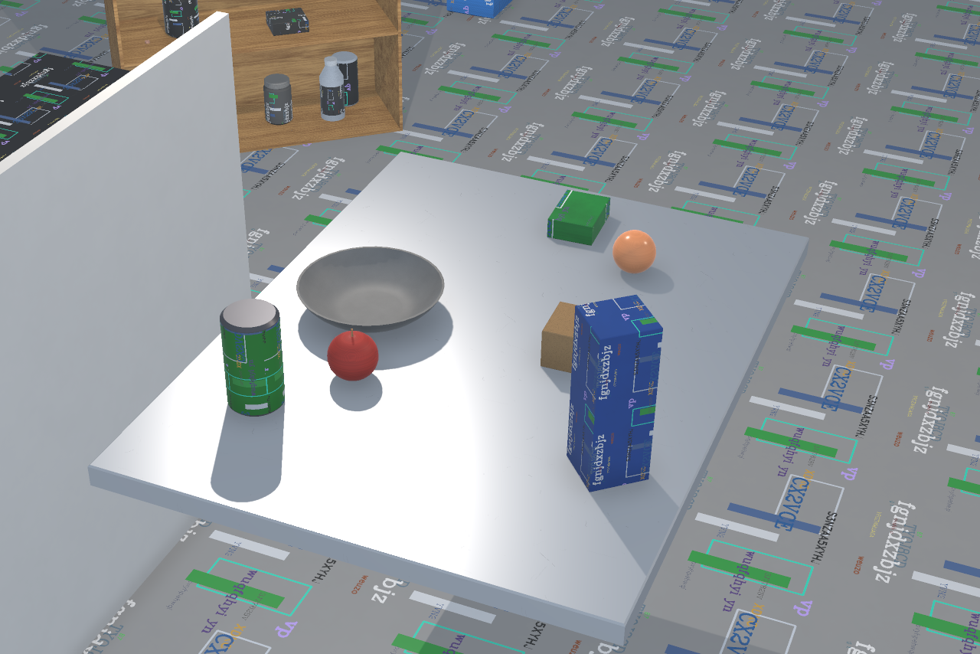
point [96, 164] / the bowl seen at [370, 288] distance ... 0.42 m
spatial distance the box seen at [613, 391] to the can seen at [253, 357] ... 0.41 m
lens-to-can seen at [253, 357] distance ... 1.73 m
